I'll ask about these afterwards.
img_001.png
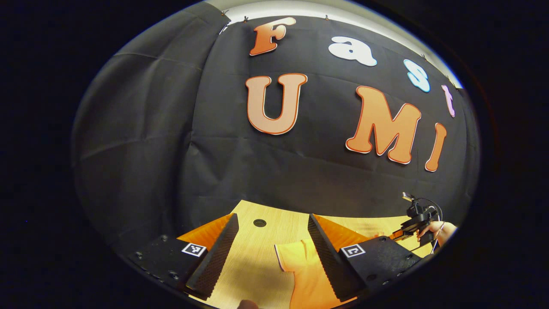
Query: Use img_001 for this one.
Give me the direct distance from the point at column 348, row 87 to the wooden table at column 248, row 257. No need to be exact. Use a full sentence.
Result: distance from the point at column 348, row 87 to the wooden table at column 248, row 257 is roughly 800 mm
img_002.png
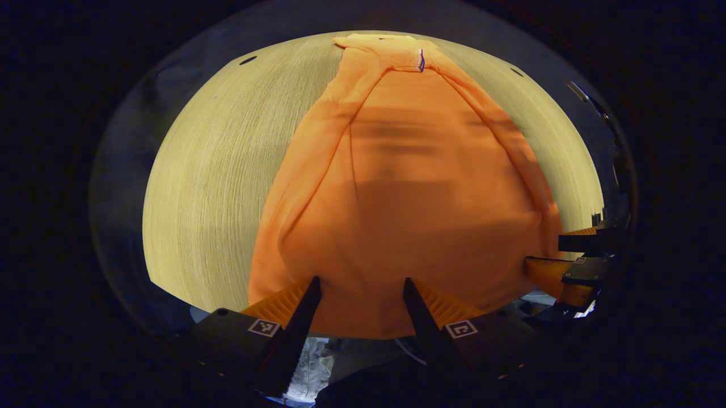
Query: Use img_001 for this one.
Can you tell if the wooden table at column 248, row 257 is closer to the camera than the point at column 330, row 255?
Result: No
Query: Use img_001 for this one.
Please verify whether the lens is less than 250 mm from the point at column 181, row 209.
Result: No
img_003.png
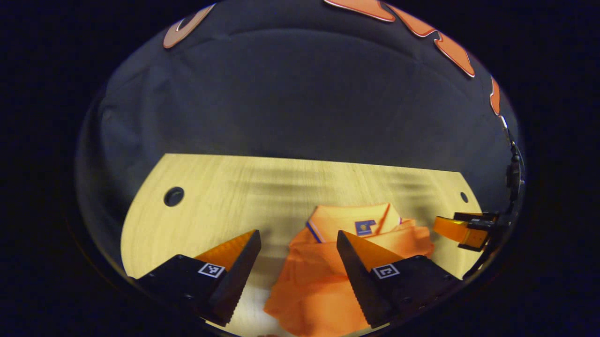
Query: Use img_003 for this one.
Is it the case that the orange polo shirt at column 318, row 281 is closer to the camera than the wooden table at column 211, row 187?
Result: Yes
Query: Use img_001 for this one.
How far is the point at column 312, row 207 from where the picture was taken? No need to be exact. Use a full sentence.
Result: Along the camera's viewing axis, the point at column 312, row 207 is 642 mm out.
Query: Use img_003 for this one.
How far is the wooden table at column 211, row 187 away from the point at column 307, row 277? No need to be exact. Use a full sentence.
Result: The distance separating the wooden table at column 211, row 187 and the point at column 307, row 277 is roughly 265 mm.
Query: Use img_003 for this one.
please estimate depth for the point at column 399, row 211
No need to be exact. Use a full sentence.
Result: Along the camera's viewing axis, the point at column 399, row 211 is 262 mm out.
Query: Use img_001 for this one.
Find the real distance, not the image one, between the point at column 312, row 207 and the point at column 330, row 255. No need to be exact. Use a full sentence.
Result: The point at column 312, row 207 and the point at column 330, row 255 are 625 mm apart.
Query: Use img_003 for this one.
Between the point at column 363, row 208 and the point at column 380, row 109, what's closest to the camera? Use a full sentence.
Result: Weighing the point at column 363, row 208 against the point at column 380, row 109 for camera distance, the nearer is the point at column 380, row 109.
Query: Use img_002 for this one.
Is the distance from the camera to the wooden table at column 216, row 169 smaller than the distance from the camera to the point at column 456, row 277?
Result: No
